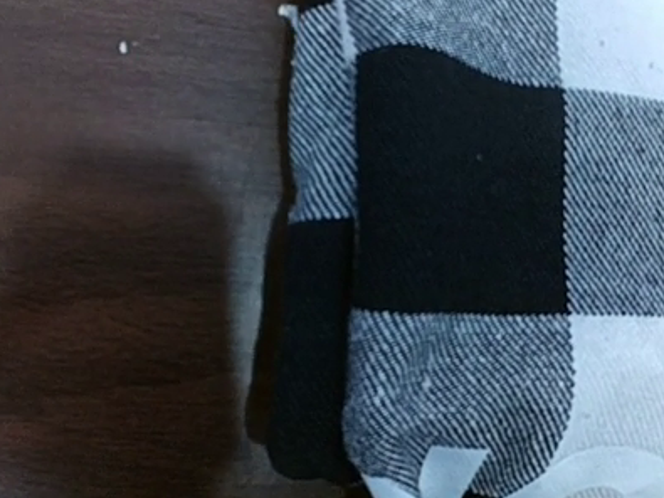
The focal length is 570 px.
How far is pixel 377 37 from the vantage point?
7.9 centimetres

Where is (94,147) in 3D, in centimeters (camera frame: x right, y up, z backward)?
(-4.1, 1.7, -9.2)

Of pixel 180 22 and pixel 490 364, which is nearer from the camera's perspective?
pixel 490 364

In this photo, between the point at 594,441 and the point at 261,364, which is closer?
the point at 594,441

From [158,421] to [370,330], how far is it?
0.04 meters

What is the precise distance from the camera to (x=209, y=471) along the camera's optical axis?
92 millimetres

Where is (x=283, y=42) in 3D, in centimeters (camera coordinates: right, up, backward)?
(-1.0, 3.9, -10.3)

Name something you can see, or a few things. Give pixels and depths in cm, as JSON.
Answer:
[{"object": "black-and-white checked cloth shirt", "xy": [616, 169], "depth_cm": 7.8}]

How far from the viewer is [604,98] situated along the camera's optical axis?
80 millimetres

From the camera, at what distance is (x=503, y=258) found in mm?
76

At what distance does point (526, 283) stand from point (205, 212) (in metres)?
0.05

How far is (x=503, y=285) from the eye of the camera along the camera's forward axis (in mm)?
76

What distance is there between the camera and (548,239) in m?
0.08

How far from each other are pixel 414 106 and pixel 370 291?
2.6 centimetres

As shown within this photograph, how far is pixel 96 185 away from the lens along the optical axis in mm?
91

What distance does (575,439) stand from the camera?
7.6 cm
